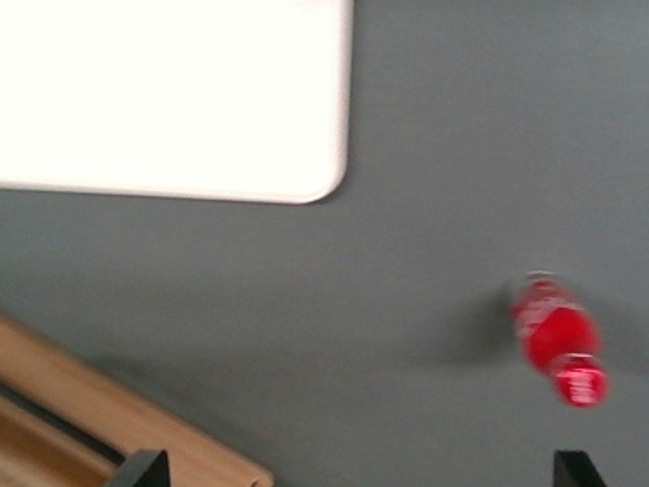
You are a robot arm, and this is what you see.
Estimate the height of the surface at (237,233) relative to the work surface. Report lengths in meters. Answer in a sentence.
Its height is 0.000 meters.
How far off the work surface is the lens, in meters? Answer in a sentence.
The camera is at 0.567 meters.
